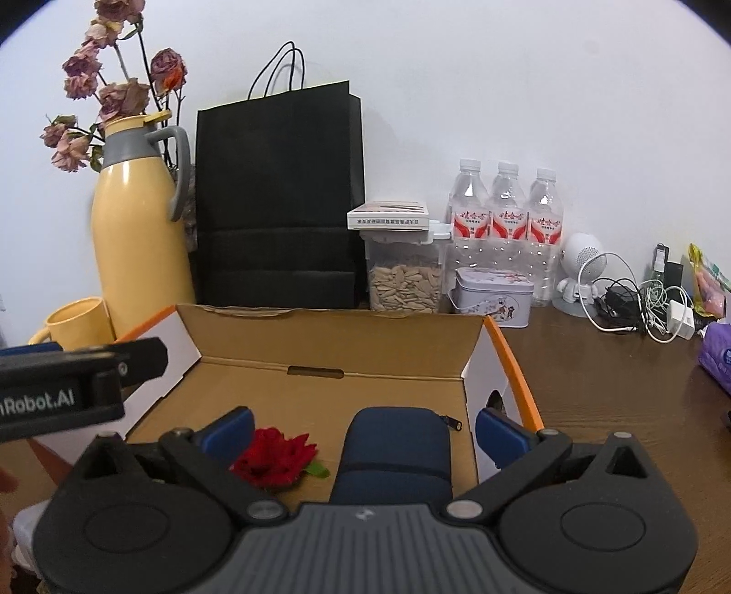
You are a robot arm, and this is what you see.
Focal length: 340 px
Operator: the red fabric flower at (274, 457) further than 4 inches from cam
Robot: yep
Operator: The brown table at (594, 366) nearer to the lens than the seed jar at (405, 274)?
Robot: yep
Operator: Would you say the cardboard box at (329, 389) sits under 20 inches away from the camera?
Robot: yep
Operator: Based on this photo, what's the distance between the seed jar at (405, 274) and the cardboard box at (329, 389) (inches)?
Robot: 7.7 inches
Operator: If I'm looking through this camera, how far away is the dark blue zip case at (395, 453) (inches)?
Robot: 7.7 inches
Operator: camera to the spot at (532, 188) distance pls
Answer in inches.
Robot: 18.2 inches
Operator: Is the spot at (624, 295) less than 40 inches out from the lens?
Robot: yep
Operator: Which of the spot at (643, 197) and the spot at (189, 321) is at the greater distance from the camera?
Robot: the spot at (643, 197)
